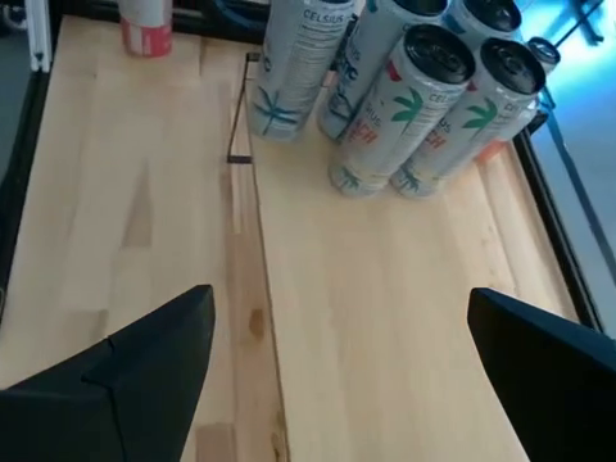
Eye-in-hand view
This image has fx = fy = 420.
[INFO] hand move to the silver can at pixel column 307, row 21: 15 mm left, then 90 mm up, then 217 mm forward
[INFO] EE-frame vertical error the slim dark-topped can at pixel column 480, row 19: 95 mm up
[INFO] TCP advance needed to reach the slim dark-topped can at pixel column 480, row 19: 256 mm
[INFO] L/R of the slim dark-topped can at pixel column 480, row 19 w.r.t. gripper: right
